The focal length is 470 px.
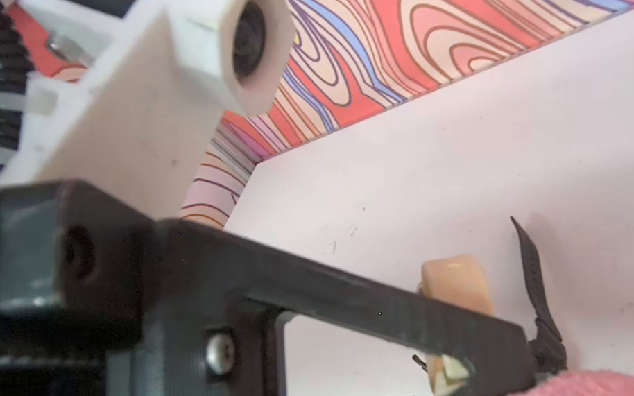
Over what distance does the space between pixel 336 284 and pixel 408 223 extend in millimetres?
378

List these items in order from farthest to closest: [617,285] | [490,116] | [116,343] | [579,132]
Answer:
[490,116]
[579,132]
[617,285]
[116,343]

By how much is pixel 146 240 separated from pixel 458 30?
532 millimetres

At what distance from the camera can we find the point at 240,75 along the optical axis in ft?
0.46

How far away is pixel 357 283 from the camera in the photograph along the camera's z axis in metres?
0.10

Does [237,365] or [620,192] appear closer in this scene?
[237,365]

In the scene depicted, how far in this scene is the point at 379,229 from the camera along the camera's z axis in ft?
1.63

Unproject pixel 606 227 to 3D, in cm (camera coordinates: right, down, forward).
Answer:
(20.5, 1.7, 29.7)

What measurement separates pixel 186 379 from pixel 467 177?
1.296 feet

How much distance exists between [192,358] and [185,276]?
0.01 metres

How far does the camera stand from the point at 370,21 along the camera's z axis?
60.6cm

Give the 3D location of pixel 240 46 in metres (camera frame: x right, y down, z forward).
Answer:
(-0.018, -0.036, 0.139)

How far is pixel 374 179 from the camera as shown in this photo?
56.6cm

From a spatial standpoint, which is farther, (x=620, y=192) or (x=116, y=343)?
(x=620, y=192)

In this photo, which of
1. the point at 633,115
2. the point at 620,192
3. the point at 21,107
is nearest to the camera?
the point at 21,107

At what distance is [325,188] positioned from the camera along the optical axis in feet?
2.09

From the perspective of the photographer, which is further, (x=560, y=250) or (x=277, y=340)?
(x=560, y=250)

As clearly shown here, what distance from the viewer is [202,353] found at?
0.09 meters

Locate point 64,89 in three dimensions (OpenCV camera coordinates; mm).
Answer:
(-57, -22, 131)

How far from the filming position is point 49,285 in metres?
0.08

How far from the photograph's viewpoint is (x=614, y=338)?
0.25 m
